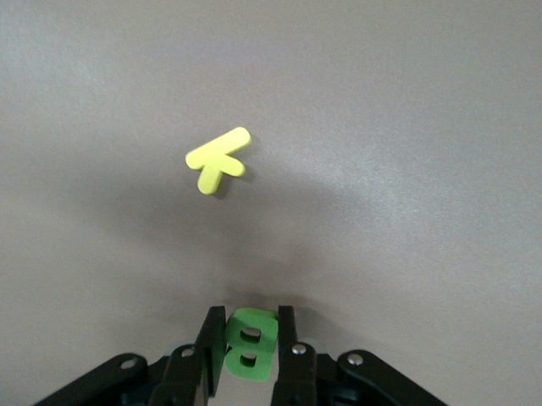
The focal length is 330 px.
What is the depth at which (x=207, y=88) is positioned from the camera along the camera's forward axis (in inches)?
6.40

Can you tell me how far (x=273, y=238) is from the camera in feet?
0.54

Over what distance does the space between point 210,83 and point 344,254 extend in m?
0.11

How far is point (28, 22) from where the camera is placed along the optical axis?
0.543ft

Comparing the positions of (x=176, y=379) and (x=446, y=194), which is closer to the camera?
(x=176, y=379)

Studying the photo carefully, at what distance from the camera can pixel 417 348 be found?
162mm

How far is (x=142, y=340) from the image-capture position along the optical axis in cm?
16.9

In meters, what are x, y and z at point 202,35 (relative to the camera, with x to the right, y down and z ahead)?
(-0.035, -0.084, 0.161)

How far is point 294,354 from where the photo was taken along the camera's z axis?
11.4 cm

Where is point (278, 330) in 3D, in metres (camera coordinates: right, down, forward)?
(0.002, 0.054, 0.140)

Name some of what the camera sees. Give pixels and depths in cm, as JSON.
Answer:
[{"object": "yellow letter", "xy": [218, 160], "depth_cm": 15.7}]

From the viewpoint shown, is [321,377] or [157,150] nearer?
[321,377]

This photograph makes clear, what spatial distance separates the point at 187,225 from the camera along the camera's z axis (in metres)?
0.17

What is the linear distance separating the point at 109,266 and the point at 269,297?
84 millimetres

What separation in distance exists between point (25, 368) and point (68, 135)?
0.413 ft

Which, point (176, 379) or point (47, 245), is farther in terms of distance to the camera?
point (47, 245)

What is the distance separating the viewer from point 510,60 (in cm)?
15.4
